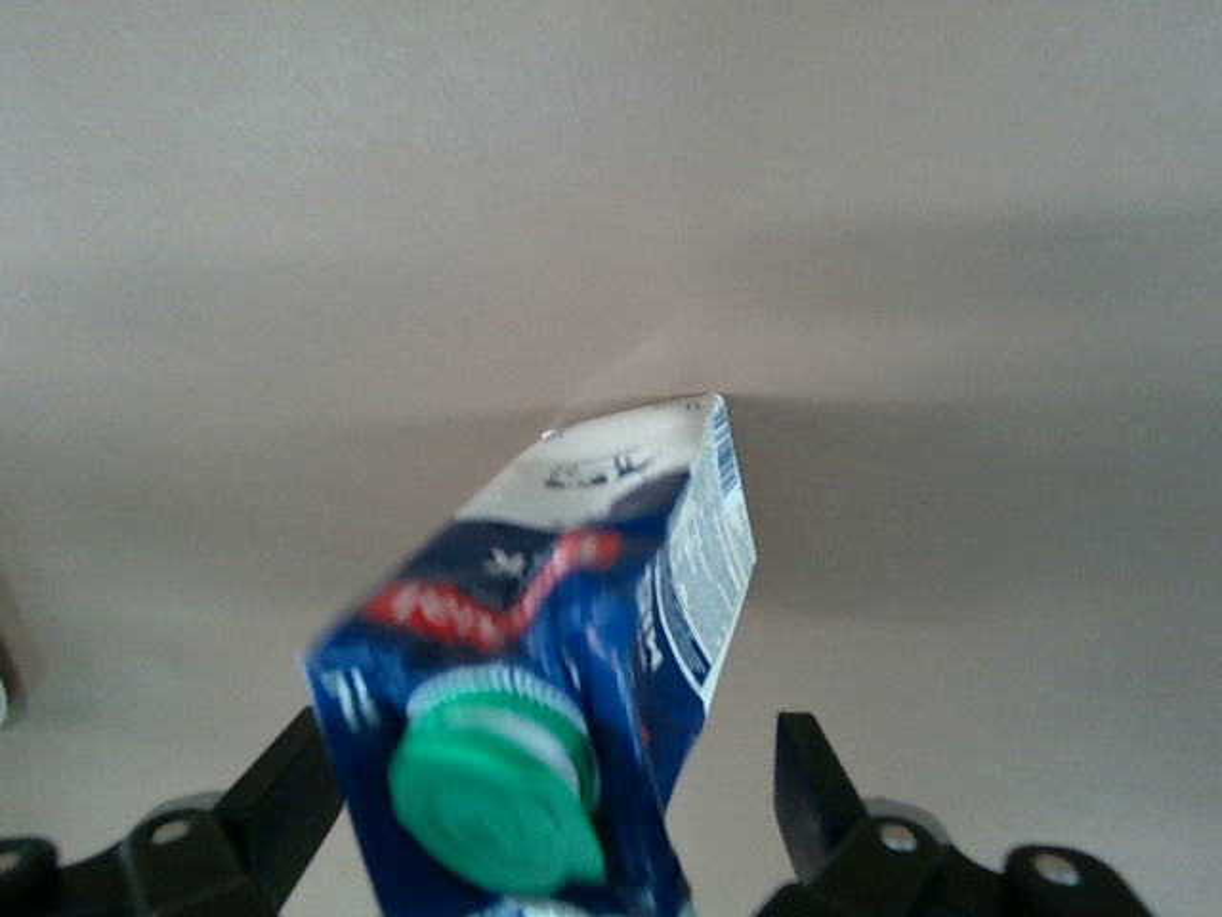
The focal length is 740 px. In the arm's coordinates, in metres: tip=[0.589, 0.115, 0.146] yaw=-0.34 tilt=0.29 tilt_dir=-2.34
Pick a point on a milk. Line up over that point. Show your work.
Milk: pixel (571, 650)
Spot straight below the gripper: (567, 730)
Gap right in the image ≈ 0.005 m
Gap up in the image ≈ 0.031 m
Image right, in the arm's axes = (cos(yaw), sin(yaw)) = (cos(-0.34), sin(-0.34)) = (0.943, -0.333)
Image up, in the arm's axes = (-sin(yaw), cos(yaw)) = (0.333, 0.943)
Move = gap right * image right + gap up * image up = 0.005 * (0.943, -0.333) + 0.031 * (0.333, 0.943) = (0.015, 0.028) m
Target = tip + move = (0.589, 0.115) + (0.015, 0.028) = (0.604, 0.143) m
Length of the move = sqrt(0.015^2 + 0.028^2) = 0.032 m
Lined up already (within 0.02 m)? 0.032 >= 0.02, so no
